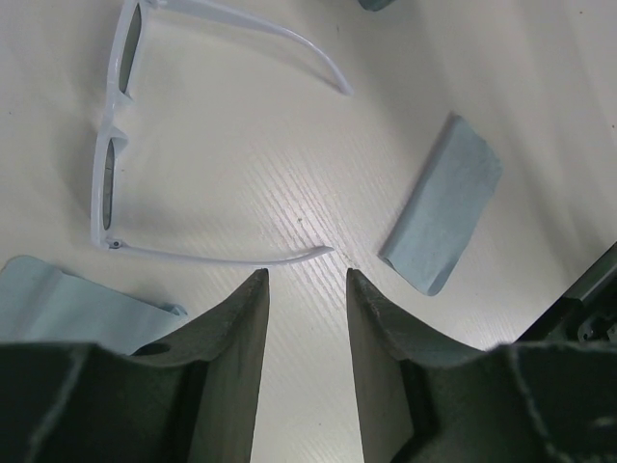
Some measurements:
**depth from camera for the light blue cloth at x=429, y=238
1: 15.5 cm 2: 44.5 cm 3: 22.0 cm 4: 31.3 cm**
4

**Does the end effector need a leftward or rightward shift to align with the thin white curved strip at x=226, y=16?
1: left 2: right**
1

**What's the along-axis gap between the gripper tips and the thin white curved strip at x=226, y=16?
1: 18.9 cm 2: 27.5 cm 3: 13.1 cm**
1

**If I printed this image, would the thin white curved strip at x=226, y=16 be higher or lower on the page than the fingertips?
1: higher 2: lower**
1

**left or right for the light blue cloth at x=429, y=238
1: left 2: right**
2

